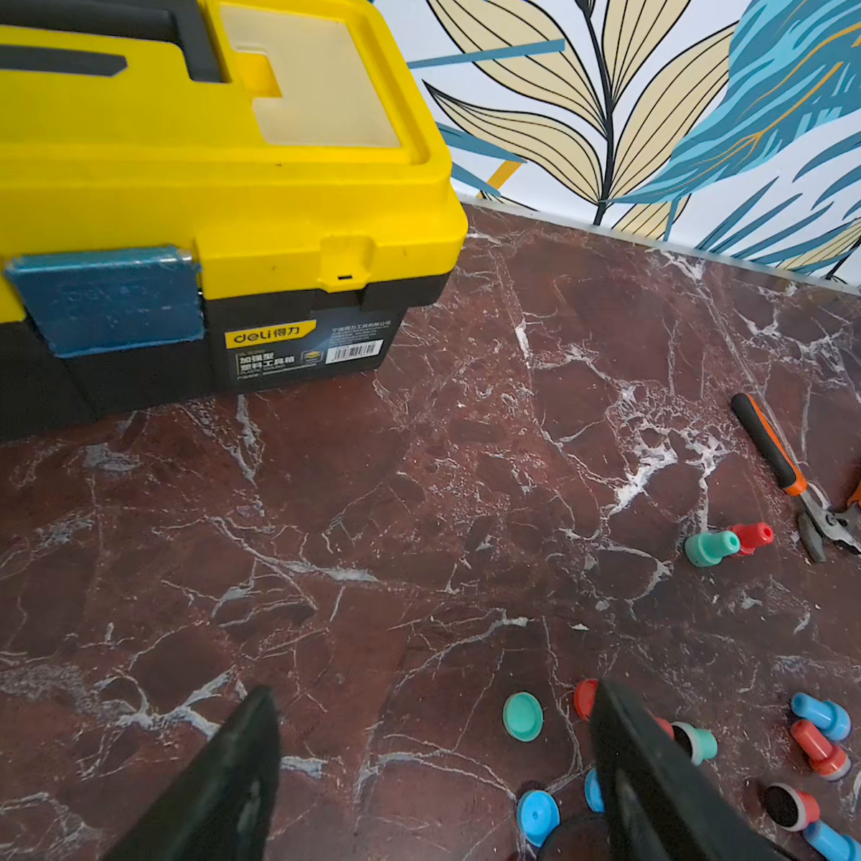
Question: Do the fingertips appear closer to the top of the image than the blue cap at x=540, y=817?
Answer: Yes.

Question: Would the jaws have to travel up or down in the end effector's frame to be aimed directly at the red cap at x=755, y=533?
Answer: Down.

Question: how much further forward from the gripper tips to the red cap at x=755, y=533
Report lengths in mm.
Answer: 277mm.

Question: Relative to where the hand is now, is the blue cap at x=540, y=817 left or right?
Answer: Right.

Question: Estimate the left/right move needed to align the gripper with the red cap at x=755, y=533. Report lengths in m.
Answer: Right: 0.280m.

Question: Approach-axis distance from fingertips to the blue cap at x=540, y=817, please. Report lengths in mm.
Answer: 106mm.

